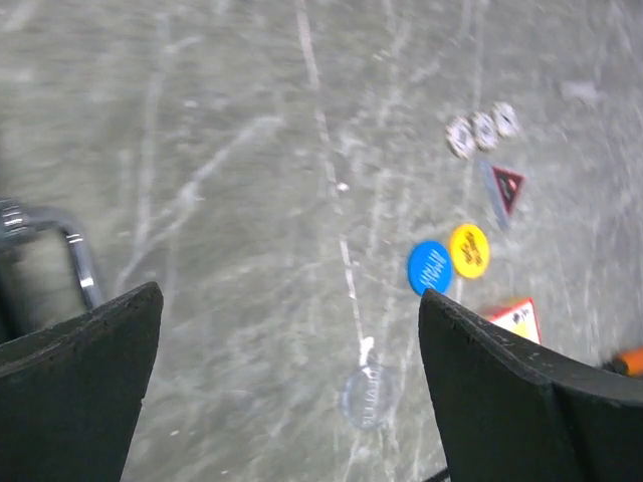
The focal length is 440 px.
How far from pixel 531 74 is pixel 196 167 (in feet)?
1.323

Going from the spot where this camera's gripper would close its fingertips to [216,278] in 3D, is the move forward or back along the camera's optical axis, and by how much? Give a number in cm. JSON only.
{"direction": "forward", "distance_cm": 13.4}

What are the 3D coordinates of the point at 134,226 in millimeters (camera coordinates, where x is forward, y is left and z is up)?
(258, 113, 9)

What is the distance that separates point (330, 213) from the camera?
33.3 cm

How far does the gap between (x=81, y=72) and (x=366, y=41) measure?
224mm

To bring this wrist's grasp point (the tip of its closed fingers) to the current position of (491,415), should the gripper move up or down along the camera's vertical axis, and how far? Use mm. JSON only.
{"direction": "down", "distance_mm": 18}

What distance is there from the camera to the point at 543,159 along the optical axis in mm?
488

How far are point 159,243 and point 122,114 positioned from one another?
0.081m

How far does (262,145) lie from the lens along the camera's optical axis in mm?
308

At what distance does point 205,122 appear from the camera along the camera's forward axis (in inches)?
11.26

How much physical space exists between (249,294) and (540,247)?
1.105 ft

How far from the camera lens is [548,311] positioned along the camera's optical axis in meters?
0.473

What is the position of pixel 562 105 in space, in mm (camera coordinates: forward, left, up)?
(516, -283, 159)

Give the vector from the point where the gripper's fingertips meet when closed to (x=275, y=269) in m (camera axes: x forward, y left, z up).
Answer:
(0.157, 0.021, -0.002)

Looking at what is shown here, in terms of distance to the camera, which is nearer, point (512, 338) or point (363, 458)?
point (512, 338)

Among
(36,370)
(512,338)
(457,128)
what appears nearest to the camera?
(36,370)

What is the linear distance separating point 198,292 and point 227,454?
0.352 feet

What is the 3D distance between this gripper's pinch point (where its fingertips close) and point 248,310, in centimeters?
15.2

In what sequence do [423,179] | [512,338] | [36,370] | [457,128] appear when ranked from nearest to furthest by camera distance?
[36,370], [512,338], [423,179], [457,128]

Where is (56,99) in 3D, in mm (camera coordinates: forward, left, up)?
(240, 151, 80)

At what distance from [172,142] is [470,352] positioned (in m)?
0.234

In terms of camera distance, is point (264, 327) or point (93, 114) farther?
point (264, 327)

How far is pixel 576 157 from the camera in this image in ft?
1.720

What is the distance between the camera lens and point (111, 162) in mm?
254

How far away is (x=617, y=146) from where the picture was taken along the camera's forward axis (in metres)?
0.581

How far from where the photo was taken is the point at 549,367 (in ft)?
0.272
